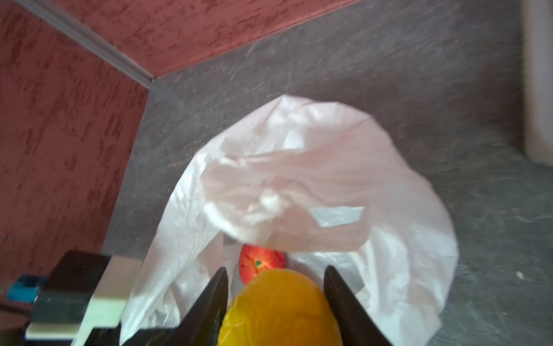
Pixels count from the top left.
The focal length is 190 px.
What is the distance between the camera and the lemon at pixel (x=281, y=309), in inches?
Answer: approx. 2.7 inches
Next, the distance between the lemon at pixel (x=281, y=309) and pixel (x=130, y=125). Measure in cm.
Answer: approx. 82.7 centimeters
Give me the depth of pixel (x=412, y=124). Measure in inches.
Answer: approx. 11.3 inches
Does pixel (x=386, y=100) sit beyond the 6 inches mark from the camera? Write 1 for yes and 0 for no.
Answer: 1
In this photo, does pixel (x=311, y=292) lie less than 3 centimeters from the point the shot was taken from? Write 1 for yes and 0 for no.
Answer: 0
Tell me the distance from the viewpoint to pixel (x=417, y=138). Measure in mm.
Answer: approx. 278 millimeters
